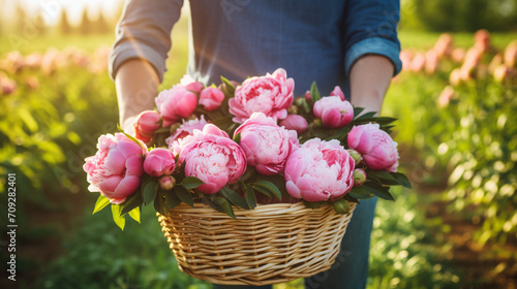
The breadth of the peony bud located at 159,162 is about 4.5cm.
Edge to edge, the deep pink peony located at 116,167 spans 9.8cm.
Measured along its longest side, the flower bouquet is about 50.5cm.
